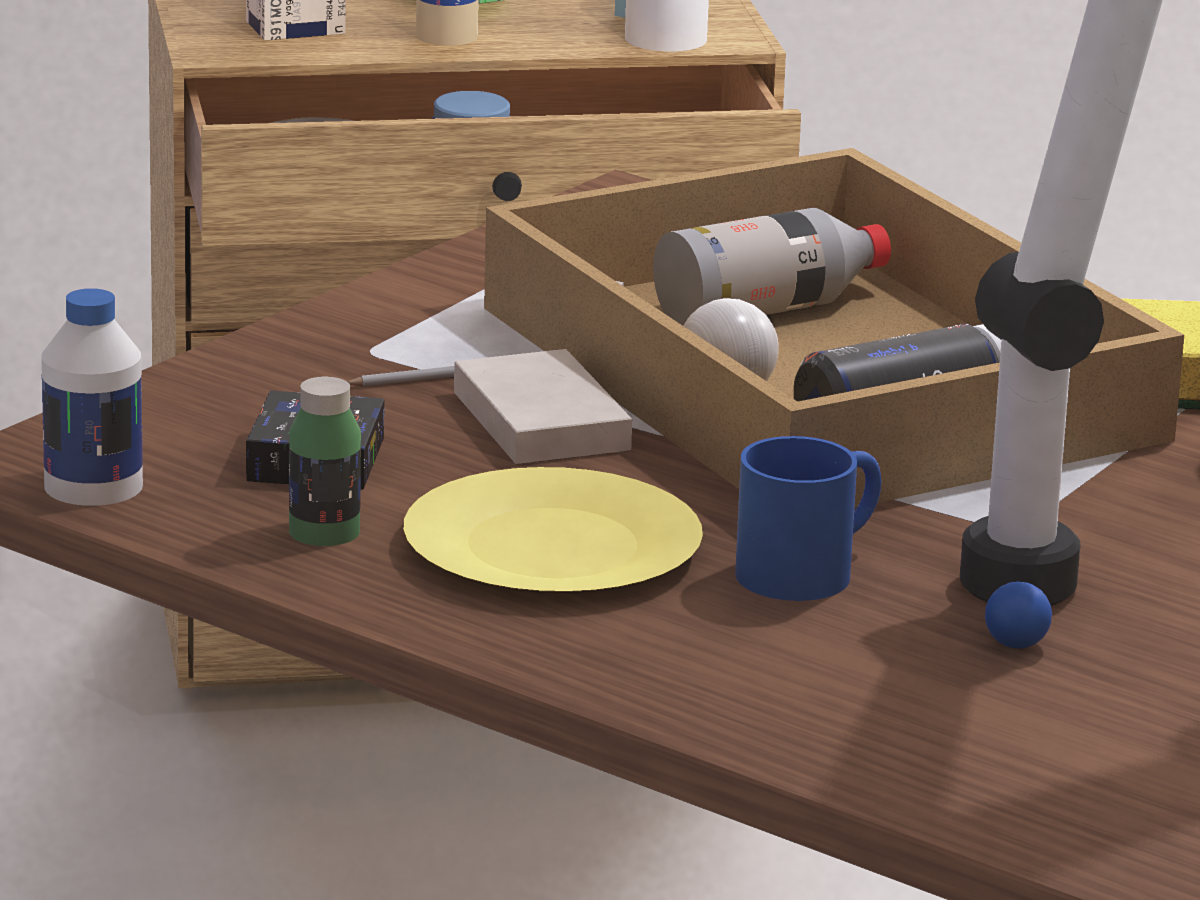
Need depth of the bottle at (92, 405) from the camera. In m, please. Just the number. 2.63
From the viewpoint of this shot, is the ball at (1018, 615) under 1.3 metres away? no
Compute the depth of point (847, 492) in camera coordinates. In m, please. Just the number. 2.55
